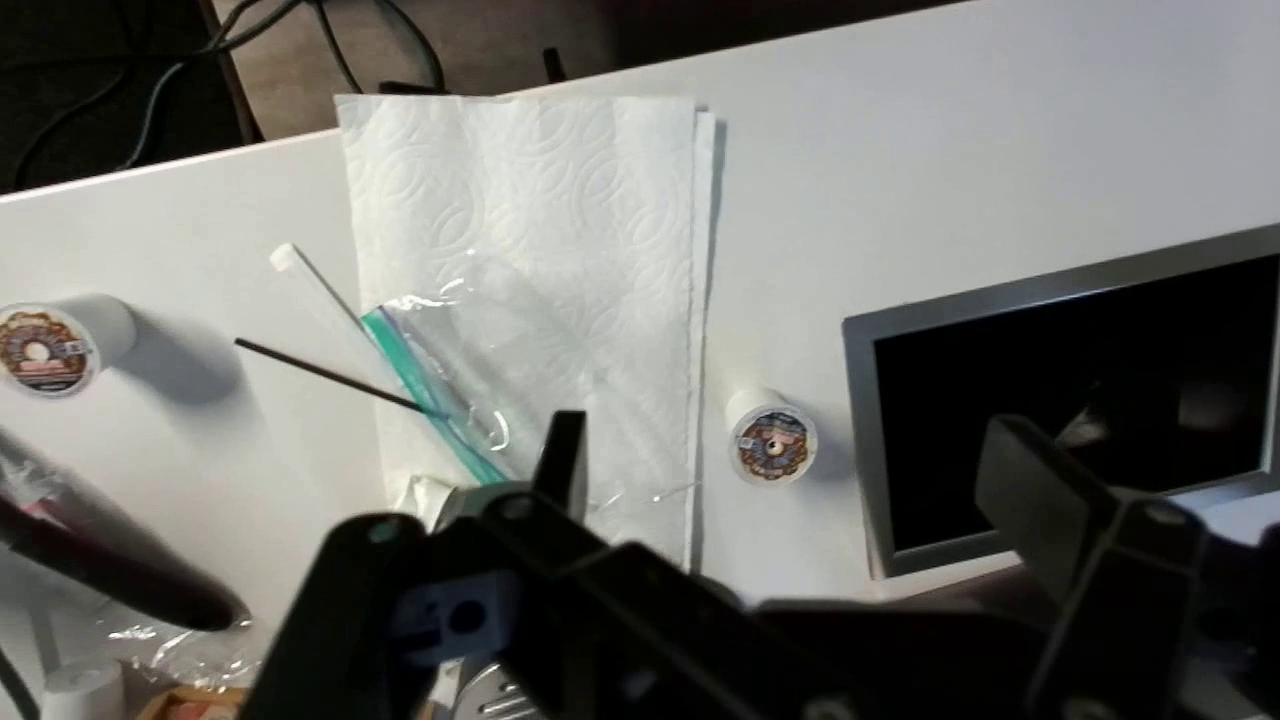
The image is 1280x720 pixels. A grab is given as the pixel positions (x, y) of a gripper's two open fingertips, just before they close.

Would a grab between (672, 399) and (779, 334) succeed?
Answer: No

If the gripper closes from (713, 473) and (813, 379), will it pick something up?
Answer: Yes

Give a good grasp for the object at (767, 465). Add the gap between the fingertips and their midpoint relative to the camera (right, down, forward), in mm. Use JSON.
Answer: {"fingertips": [[706, 453], [812, 394]], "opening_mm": 71, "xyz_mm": [66, 36, 429]}

